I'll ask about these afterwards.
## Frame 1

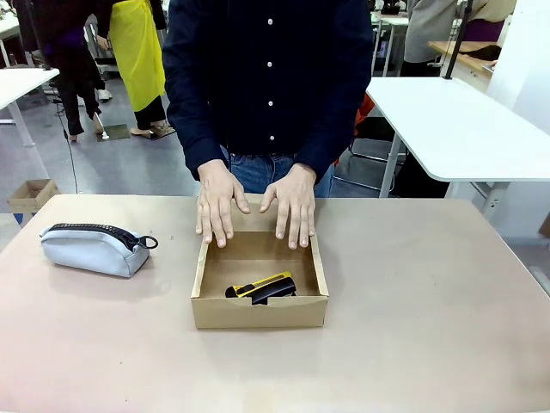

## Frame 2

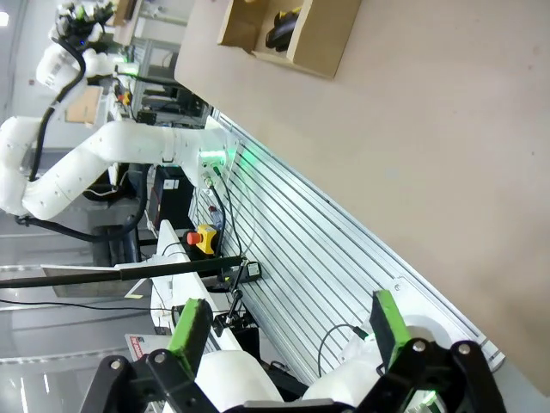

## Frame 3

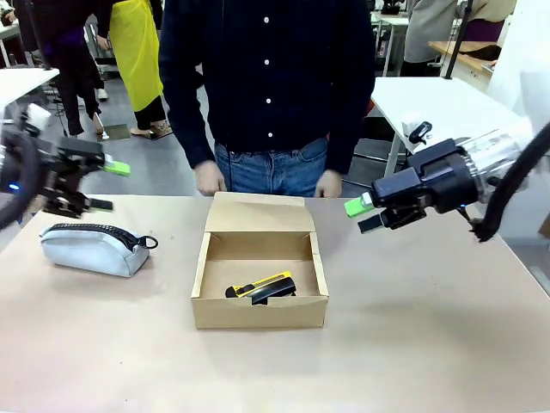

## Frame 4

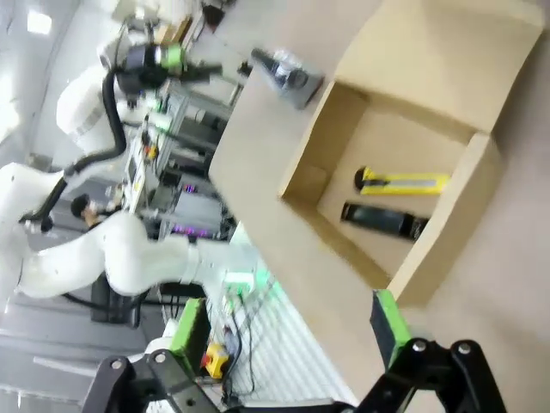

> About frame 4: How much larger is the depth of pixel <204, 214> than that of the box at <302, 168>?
The difference in camera distance, pixel <204, 214> minus the box at <302, 168>, is 180.9 cm.
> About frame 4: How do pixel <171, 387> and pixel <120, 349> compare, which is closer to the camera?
In the comparison between pixel <171, 387> and pixel <120, 349>, the closer to the camera is pixel <171, 387>.
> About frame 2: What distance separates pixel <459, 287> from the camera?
Seen from the camera, pixel <459, 287> lies at a depth of 29.3 cm.
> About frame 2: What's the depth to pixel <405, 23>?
The range from the camera to pixel <405, 23> is 31.7 cm.
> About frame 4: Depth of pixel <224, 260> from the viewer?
Seen from the camera, pixel <224, 260> lies at a depth of 78.4 cm.
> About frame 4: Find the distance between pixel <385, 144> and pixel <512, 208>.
distance from pixel <385, 144> to pixel <512, 208> is roughly 19.7 cm
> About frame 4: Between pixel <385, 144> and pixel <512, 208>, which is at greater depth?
For pixel <385, 144> versus pixel <512, 208>, the deeper object is pixel <385, 144>.
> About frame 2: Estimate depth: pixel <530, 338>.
As far as I can tell, pixel <530, 338> is 22.1 cm from the camera.
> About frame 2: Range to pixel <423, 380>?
Pixel <423, 380> is at a depth of 8.5 cm.
